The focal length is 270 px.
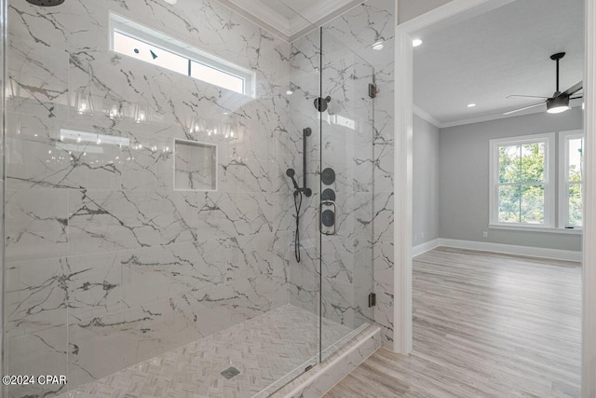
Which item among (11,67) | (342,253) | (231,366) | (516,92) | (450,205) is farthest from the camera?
(450,205)

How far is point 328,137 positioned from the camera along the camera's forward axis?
2.11 metres

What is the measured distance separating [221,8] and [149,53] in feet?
2.64

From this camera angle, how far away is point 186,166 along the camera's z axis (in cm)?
206

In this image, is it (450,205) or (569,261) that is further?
(450,205)

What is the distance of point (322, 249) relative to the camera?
2070 mm

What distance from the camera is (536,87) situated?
14.3 ft

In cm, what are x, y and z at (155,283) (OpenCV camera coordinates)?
(-101, 60, 192)

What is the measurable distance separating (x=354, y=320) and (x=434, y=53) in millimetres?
3282

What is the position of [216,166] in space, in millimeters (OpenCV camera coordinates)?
(-672, -269, 2229)

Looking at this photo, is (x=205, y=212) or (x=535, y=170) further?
(x=535, y=170)

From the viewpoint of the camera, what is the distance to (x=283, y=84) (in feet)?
8.57

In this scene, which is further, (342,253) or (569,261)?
(569,261)

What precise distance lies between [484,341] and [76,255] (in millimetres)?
3007

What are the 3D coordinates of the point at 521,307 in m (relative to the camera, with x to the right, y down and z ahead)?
(2.42, 1.17, 2.93)

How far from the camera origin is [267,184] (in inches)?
101

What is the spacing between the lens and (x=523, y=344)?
7.11 feet

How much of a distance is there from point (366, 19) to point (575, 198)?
556 cm

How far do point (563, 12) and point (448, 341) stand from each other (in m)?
3.24

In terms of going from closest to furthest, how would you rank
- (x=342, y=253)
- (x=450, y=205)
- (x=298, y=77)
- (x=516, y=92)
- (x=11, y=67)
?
(x=11, y=67) → (x=342, y=253) → (x=298, y=77) → (x=516, y=92) → (x=450, y=205)

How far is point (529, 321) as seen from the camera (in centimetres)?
259

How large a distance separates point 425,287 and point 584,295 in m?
2.30

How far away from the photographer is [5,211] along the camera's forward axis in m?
1.33
